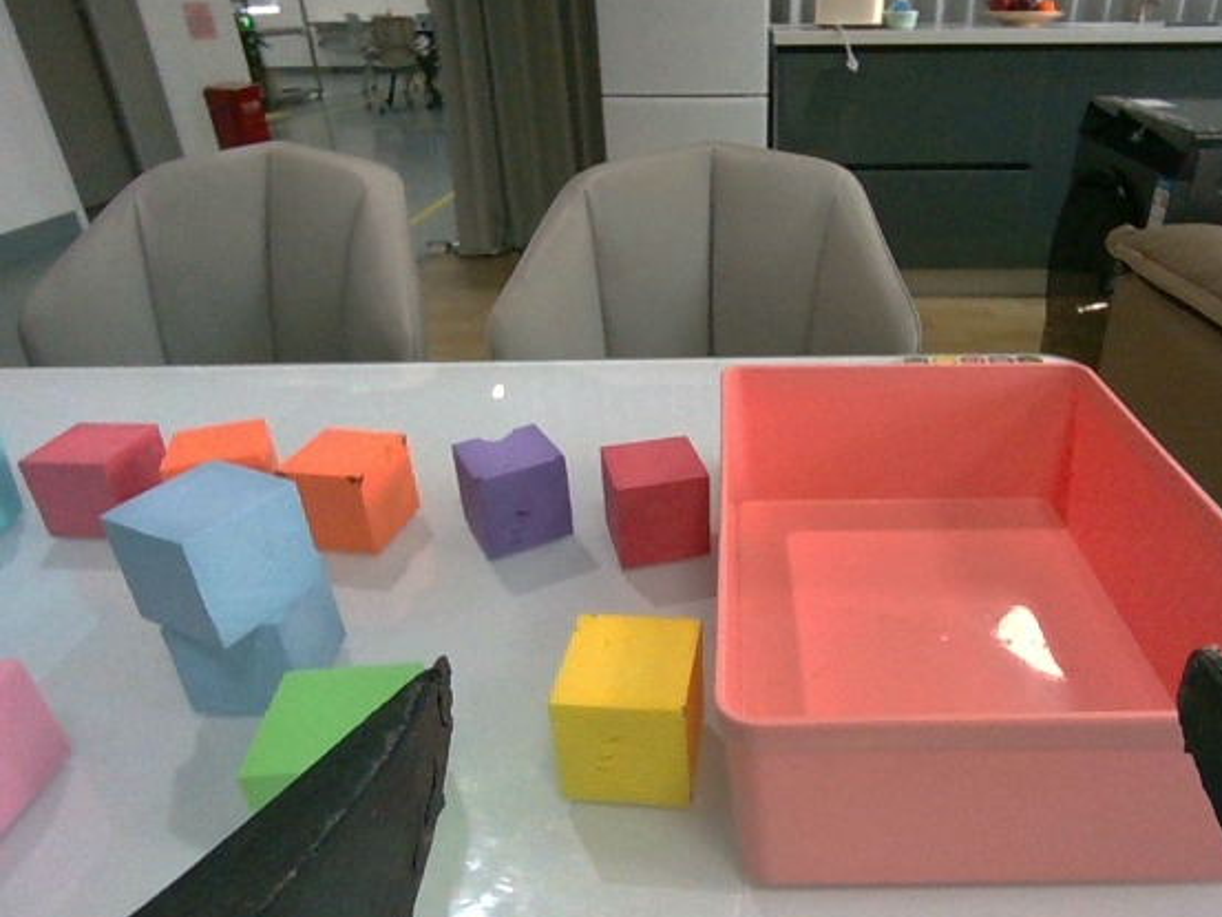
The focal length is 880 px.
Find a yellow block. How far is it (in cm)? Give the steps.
Location: (630, 705)
Edges: (625, 615), (625, 803)
Size in the image = 803 - 615 = 188 px
True size ≈ 8.6 cm
Depth = focal length * true size / size in the image = 880 * 8.6 / 188 = 40.3 cm
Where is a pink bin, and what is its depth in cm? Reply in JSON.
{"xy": [1039, 772], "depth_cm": 32.1}
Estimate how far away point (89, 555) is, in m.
0.59
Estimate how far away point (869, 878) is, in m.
0.36
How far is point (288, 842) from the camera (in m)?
0.07
